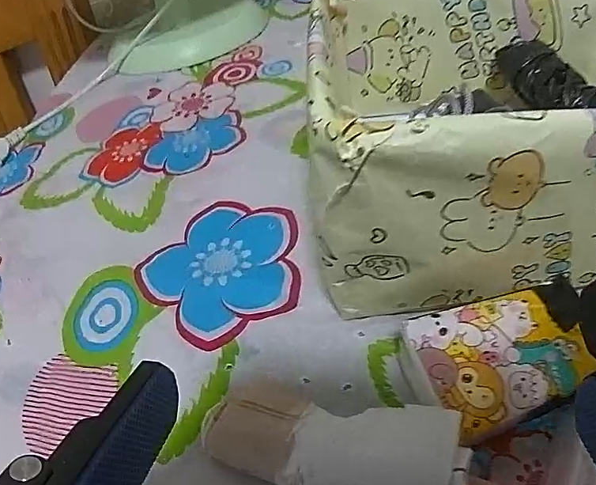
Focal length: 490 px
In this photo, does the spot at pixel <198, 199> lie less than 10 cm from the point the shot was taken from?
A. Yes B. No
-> B
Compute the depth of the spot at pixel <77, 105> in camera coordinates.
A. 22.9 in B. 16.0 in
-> B
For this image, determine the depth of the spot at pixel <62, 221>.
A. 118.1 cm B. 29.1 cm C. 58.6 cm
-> B
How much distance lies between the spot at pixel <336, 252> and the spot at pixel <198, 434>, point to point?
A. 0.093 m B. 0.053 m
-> A
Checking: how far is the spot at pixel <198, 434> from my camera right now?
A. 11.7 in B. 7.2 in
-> B
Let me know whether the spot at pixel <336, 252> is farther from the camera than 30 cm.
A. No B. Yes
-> A
